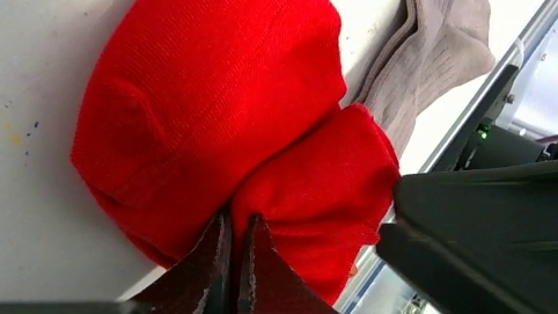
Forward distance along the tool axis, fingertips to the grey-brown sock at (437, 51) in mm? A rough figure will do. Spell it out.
one hundred seven millimetres
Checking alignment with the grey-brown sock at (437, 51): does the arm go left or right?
right
